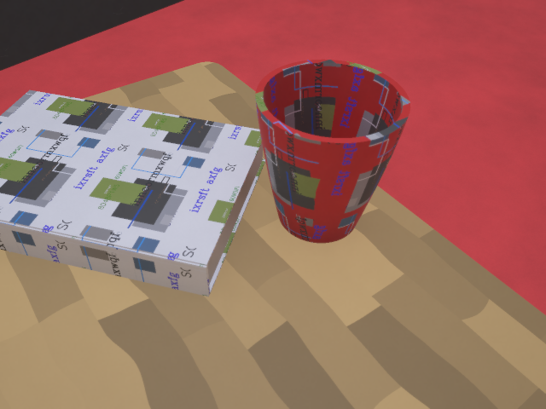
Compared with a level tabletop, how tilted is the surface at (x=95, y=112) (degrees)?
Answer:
0
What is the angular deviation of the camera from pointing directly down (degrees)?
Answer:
46
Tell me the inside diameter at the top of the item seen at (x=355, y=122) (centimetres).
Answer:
7.0
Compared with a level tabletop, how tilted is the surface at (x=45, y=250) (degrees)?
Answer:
90
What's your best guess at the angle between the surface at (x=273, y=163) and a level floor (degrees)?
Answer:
80
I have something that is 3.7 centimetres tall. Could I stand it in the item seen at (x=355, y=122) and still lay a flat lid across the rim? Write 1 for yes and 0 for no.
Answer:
1
